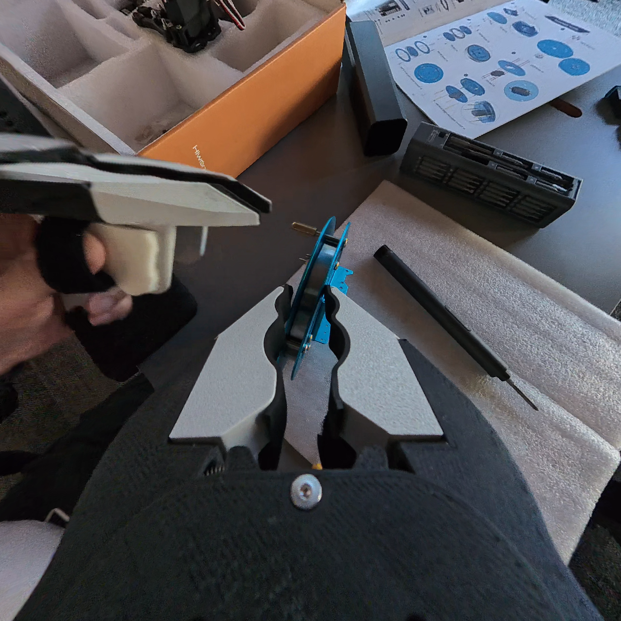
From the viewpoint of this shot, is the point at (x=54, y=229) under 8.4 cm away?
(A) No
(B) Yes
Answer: (A)
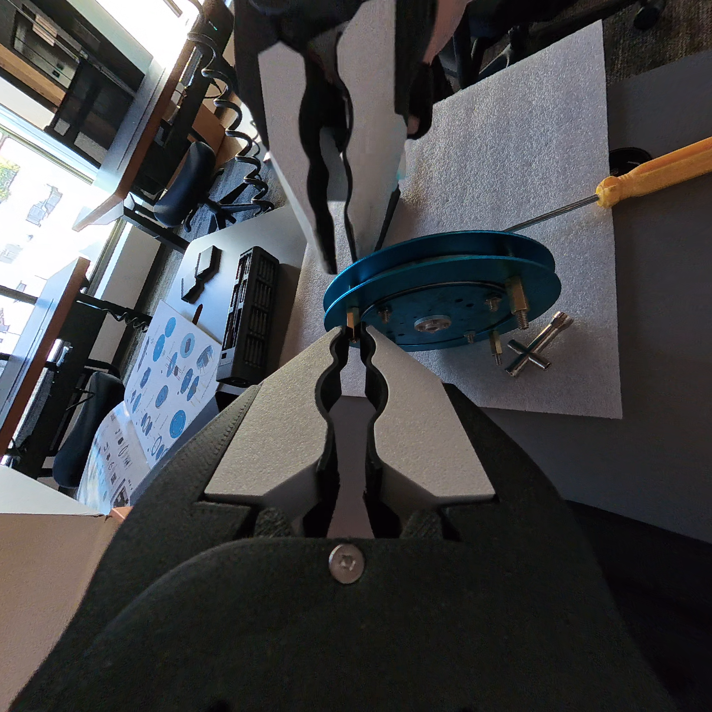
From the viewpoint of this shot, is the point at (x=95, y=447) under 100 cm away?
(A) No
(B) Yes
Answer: (B)
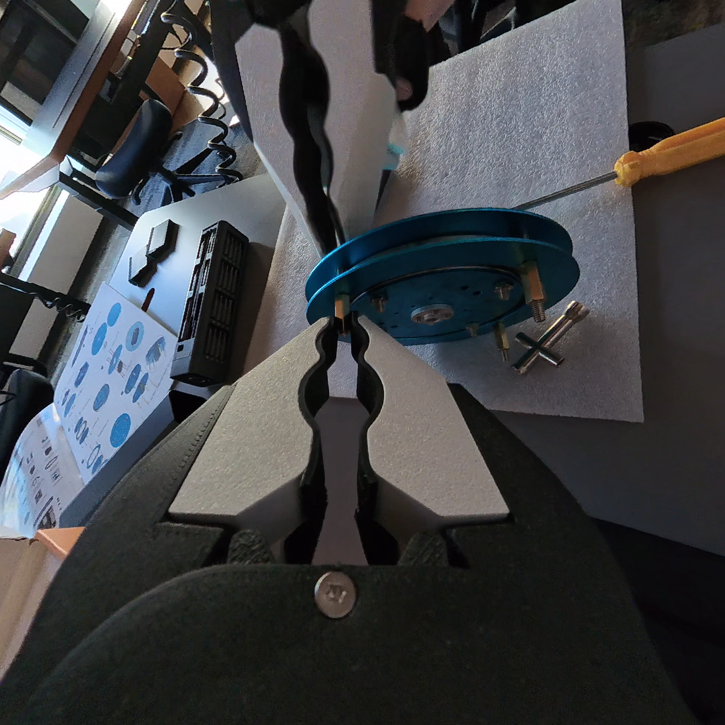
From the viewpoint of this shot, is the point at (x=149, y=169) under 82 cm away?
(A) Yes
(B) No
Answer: (B)
